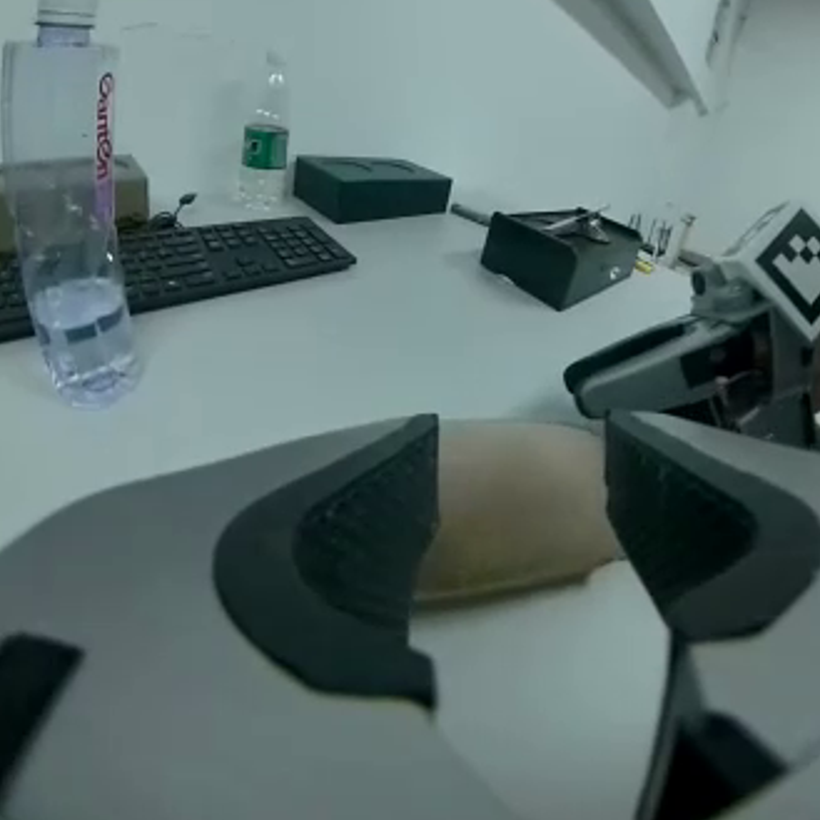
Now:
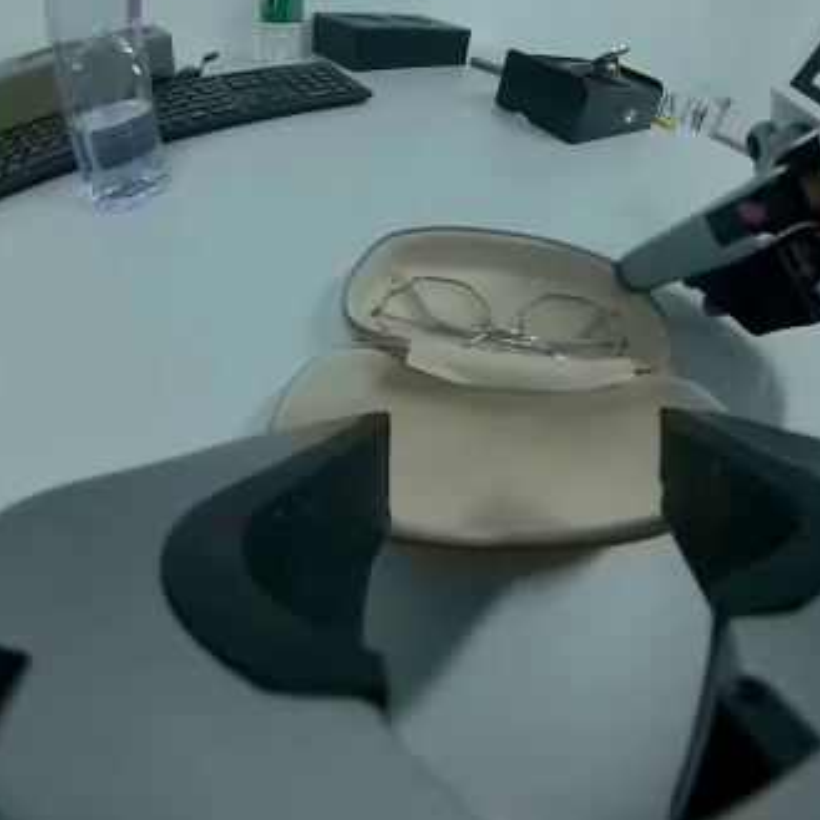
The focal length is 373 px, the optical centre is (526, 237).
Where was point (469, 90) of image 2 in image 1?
[452, 247]
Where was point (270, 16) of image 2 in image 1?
[252, 160]
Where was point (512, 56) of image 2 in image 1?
[498, 218]
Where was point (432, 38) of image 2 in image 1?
[414, 189]
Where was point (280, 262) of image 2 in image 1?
hidden
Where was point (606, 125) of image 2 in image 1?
[591, 285]
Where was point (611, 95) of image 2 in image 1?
[596, 256]
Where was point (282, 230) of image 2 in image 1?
hidden
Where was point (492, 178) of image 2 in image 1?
[485, 369]
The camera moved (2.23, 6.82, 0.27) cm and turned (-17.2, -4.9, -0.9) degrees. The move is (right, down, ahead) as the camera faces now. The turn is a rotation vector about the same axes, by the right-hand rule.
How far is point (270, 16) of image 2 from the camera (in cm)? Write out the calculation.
Same point in image 1: (252, 160)
Lens distortion: too large to triangulate
Depth ≈ 42.0 cm
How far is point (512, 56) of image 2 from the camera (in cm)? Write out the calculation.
Same point in image 1: (498, 218)
Lens distortion: too large to triangulate
Depth ≈ 46.7 cm
